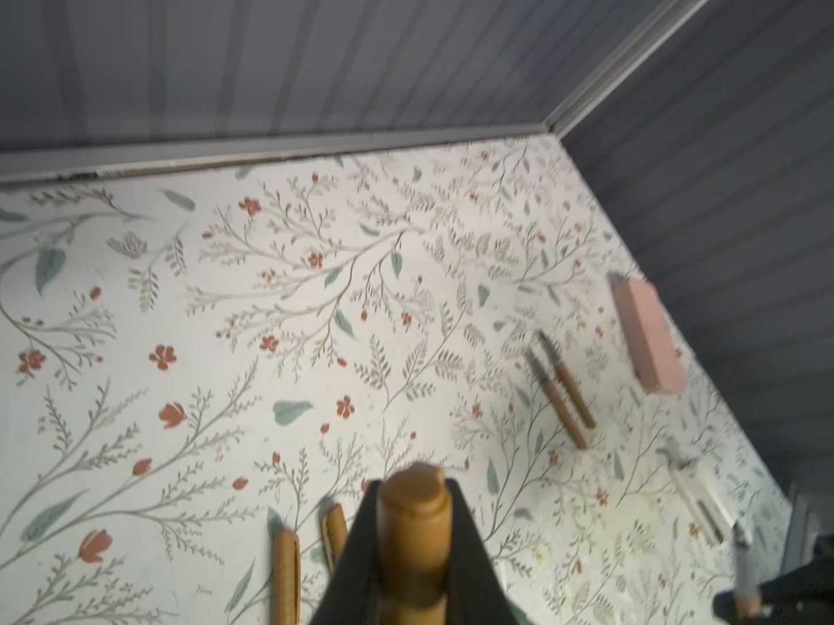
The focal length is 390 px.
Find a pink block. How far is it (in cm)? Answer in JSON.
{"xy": [660, 374], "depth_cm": 53.4}
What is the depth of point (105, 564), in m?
0.22
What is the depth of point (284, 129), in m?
0.43
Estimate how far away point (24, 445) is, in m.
0.23
